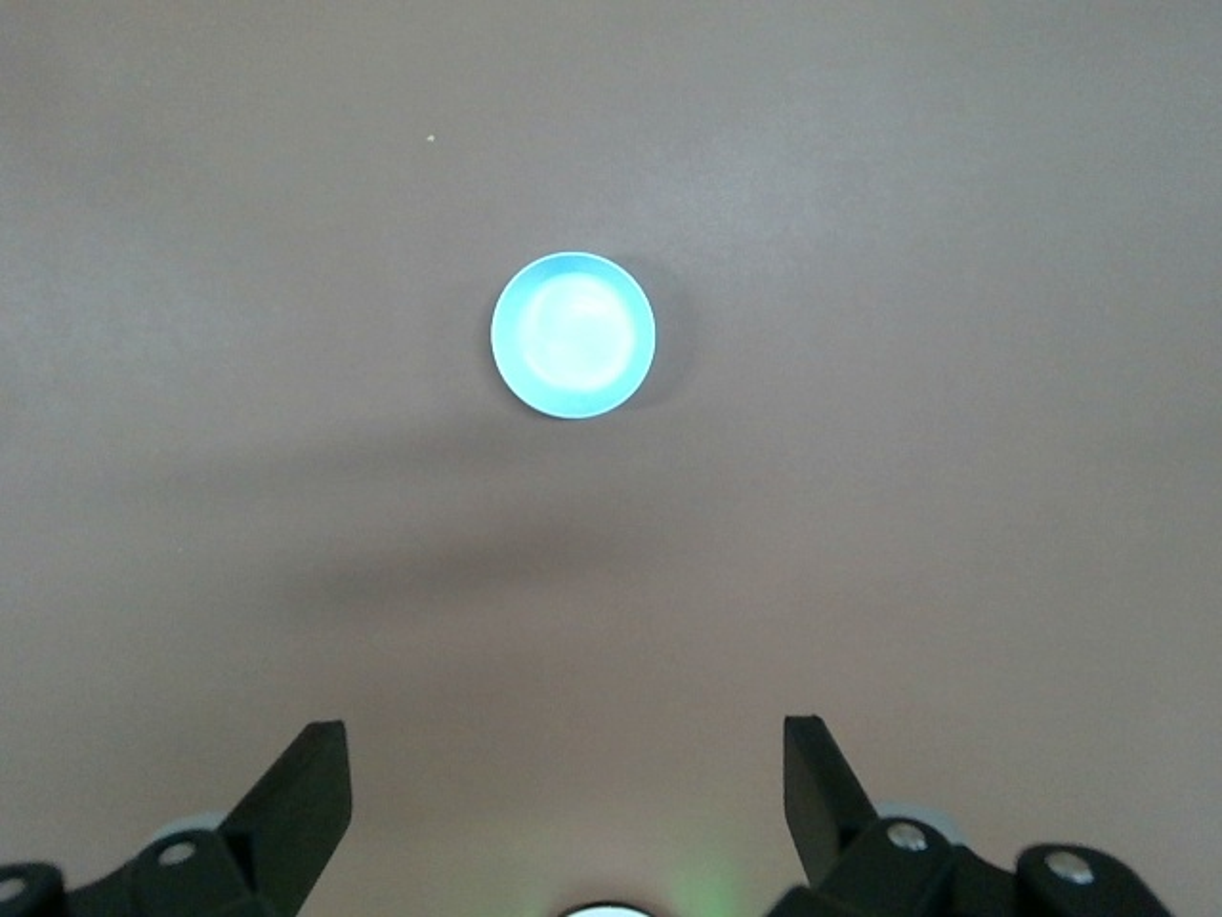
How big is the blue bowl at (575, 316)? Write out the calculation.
Actual span ≈ 12.3 cm
Edges: (572, 253), (572, 417)
Span in pixels = 417 - 253 = 164 px
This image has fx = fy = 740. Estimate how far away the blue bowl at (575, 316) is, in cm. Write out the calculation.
Distance = focal length · actual span / span in pixels = 740 · 12.3 / 164 = 55.5 cm
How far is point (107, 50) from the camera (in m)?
0.546
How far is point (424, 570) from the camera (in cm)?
62.5
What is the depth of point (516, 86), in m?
0.549
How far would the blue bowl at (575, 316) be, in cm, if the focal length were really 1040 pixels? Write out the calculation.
Distance = focal length · actual span / span in pixels = 1040 · 12.3 / 164 = 78.0 cm
